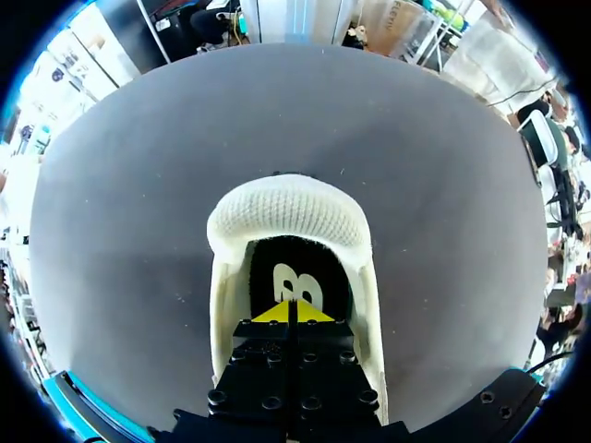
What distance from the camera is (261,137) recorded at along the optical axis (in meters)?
0.172

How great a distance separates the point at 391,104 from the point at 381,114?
0.029 m

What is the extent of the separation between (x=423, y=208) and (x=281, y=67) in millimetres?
235

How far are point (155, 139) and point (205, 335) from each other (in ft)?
0.719

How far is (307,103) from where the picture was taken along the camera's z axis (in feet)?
0.587

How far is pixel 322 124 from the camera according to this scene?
17.6cm

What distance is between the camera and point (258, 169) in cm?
16.7

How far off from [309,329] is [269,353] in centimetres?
2.2

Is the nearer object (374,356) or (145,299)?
(374,356)

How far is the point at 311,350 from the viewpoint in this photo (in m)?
0.066

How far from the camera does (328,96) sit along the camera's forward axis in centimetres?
18.1

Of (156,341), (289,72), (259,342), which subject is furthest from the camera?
(289,72)

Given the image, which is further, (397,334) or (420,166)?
(420,166)

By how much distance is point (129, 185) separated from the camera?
0.534 feet

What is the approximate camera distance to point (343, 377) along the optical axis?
51 mm

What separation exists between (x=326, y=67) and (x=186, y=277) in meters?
0.289

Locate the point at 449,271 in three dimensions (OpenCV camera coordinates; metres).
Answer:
(0.170, 0.050, 0.160)

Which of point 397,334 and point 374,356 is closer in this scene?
point 374,356

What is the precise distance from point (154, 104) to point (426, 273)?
0.389 m

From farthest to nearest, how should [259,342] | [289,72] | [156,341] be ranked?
1. [289,72]
2. [156,341]
3. [259,342]

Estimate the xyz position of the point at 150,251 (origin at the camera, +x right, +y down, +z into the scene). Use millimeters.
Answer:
(-141, 25, 155)

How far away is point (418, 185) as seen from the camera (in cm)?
17.1

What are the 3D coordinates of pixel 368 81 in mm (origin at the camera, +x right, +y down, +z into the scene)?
(97, -187, 188)
